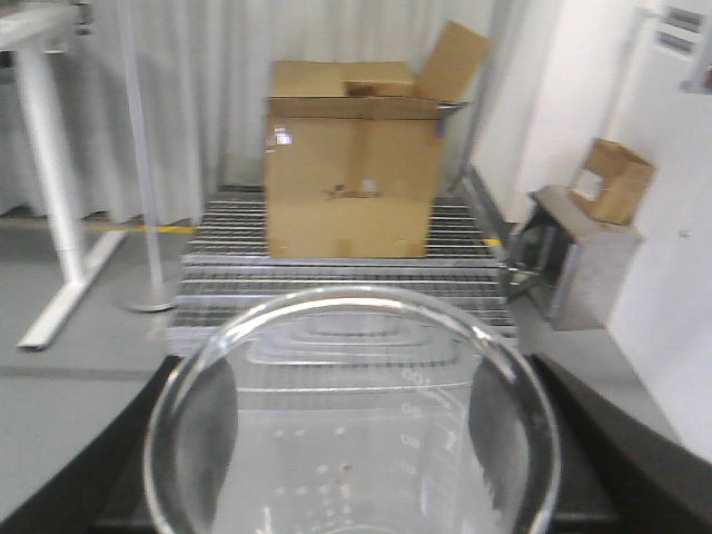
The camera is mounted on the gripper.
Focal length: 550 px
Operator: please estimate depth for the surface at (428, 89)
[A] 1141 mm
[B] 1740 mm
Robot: [B] 1740 mm
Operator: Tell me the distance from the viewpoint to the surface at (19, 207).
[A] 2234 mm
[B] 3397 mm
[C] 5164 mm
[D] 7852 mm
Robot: [A] 2234 mm
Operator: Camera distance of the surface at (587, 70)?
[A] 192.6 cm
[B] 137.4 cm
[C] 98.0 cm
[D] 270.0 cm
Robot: [A] 192.6 cm
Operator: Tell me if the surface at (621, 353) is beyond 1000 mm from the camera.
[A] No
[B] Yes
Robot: [B] Yes
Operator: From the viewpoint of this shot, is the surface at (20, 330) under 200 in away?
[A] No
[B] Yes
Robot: [B] Yes
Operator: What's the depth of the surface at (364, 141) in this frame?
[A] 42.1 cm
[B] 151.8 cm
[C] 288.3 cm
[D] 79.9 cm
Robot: [B] 151.8 cm
